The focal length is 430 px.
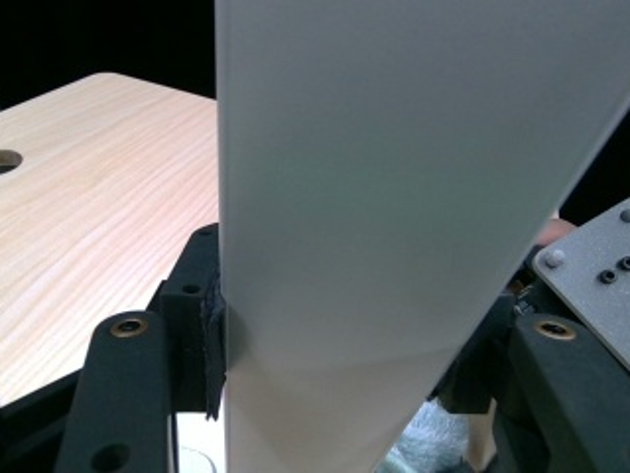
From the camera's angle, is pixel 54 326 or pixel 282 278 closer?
pixel 282 278

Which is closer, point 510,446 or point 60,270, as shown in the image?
point 510,446

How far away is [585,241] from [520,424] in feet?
0.348

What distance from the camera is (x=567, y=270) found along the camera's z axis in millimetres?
155

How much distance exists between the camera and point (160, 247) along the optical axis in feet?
1.084

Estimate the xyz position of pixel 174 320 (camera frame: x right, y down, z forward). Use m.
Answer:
(-0.025, 0.015, 0.075)

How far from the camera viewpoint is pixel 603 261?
0.151 metres

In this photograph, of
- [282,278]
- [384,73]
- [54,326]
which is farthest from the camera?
[54,326]

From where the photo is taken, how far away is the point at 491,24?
0.047 m

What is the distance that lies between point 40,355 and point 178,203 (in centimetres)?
17.2

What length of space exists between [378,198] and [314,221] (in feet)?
0.035

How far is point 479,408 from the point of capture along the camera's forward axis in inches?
3.39

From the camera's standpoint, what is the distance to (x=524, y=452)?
0.227 ft

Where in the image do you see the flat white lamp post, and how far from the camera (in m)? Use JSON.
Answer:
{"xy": [357, 198], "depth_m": 0.063}

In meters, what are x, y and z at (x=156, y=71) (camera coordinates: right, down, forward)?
(-0.432, -0.447, 1.127)

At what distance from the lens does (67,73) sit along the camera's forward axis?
1.257 m

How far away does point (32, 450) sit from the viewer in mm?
57
